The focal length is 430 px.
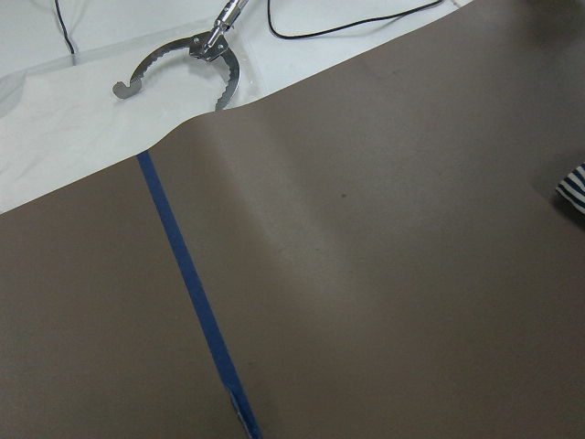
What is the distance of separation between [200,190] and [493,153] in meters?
0.217

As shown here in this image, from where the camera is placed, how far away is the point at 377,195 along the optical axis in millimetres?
303

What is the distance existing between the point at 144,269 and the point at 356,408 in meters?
0.166

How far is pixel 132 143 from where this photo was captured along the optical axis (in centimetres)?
48.1

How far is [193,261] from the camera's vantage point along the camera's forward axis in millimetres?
295

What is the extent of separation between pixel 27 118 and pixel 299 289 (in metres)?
0.434

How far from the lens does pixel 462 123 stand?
1.062 ft

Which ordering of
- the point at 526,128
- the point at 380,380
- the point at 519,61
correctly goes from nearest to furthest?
1. the point at 380,380
2. the point at 526,128
3. the point at 519,61

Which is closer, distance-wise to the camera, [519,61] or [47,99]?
[519,61]

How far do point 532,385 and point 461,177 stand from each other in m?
0.140

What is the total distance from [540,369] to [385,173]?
15.7cm

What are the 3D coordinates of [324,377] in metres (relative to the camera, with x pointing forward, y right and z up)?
(0.251, 0.019, -0.092)

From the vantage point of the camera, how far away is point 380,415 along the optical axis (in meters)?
0.239

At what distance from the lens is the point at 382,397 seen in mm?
243

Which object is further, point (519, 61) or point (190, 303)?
point (519, 61)

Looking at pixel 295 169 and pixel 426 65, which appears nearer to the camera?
pixel 295 169

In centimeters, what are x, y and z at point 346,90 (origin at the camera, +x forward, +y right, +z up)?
(35.1, 4.4, 10.9)

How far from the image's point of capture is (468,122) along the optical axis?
1.063 feet

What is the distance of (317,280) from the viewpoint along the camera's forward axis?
27.9 centimetres

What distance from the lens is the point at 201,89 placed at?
0.509 m

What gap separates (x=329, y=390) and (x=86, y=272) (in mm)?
186

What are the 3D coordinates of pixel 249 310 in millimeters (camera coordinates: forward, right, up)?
(274, -28, -57)

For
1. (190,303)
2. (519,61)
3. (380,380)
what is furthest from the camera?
(519,61)
